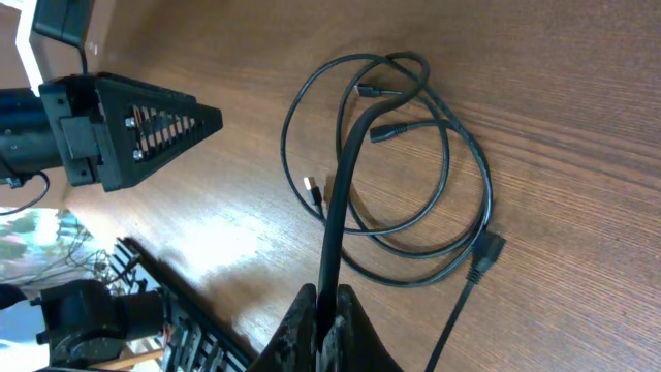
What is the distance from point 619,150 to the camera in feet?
0.799

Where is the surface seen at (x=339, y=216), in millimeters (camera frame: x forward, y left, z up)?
(99, -3, -9)

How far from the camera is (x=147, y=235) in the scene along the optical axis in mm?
593

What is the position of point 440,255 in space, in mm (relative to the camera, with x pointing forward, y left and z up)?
(307, -103, -65)

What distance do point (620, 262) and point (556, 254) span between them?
1.49 inches

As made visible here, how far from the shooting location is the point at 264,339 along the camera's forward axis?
1.355 ft

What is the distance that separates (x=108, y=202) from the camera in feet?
2.268

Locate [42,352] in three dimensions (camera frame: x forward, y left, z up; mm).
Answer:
(349, 299, -176)

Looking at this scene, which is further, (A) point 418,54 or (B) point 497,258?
(A) point 418,54

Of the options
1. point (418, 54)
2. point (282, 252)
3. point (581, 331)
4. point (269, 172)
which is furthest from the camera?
point (269, 172)

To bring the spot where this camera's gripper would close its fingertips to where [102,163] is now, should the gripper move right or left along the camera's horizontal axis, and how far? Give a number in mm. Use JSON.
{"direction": "left", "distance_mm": 143}

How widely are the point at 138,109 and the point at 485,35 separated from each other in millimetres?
295

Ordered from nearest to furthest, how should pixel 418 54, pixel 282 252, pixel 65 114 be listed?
pixel 65 114 < pixel 418 54 < pixel 282 252

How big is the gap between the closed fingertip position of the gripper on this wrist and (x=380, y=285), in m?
0.256

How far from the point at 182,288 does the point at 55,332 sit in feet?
0.573

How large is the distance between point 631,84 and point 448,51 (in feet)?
0.471

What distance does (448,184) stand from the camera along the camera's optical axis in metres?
0.310

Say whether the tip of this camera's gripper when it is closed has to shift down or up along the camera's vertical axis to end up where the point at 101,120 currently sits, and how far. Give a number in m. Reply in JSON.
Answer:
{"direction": "up", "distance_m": 0.074}

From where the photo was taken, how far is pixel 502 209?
282mm

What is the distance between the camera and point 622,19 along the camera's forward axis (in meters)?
0.252

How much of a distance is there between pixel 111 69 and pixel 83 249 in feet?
6.621

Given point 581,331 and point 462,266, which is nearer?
point 581,331

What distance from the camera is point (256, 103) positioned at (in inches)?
18.51

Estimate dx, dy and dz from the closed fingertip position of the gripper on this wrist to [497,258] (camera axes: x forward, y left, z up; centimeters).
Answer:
(18.4, -14.2, -2.7)

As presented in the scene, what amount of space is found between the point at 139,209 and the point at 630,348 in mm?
681

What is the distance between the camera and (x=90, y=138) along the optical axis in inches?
8.19

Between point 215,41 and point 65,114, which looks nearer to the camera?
point 65,114
